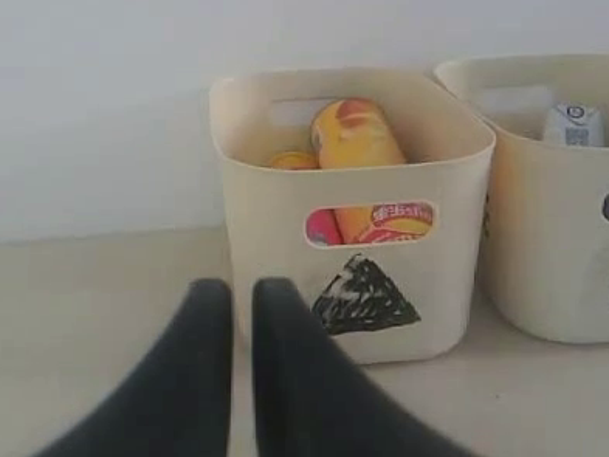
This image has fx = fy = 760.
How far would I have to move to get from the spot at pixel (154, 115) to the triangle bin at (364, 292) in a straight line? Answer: 27.3 centimetres.
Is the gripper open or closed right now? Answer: The gripper is almost closed, with only a narrow gap between its fingers.
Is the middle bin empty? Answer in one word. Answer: No
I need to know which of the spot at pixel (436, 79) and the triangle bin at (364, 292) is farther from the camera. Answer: The spot at pixel (436, 79).
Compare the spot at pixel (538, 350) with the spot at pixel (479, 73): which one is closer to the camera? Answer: The spot at pixel (538, 350).
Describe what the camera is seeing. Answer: Two cream-coloured bins stand side by side on a pale surface in front of a plain light wall. The nearer one has a black triangle drawn on its front and holds some yellow and pink items, while the one on the right is partly out of view and has a white item inside. Two dark, blurry gripper fingers show at the bottom.
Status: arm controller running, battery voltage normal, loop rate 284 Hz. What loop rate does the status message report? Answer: The reported loop rate is 284 Hz.
